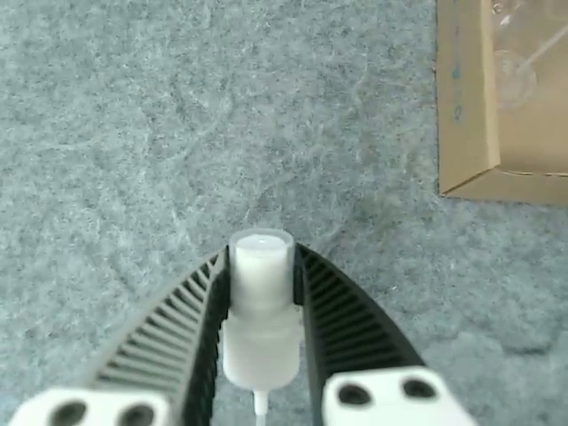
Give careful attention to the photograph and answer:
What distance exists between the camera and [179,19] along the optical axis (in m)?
0.230

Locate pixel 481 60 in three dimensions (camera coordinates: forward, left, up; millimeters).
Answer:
(177, -88, 69)

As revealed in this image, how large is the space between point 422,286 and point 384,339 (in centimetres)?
12.3

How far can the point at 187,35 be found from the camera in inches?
8.97

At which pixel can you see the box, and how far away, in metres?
[467,106], 0.189 metres

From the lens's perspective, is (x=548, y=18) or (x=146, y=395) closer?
(x=146, y=395)

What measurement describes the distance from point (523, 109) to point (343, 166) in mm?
108

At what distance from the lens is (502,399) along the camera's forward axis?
0.193m

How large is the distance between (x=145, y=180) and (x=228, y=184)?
4.3 centimetres

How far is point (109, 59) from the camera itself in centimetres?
22.4

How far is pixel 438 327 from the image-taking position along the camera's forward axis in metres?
0.199

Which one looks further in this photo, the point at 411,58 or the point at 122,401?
the point at 411,58

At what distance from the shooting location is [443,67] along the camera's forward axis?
0.714 feet

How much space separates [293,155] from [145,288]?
10.2 cm

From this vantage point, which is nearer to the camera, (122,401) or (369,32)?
(122,401)

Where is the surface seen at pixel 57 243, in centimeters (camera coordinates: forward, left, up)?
(20.3, 11.4, -1.4)

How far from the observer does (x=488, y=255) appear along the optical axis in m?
0.207

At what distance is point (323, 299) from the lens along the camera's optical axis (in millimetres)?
107
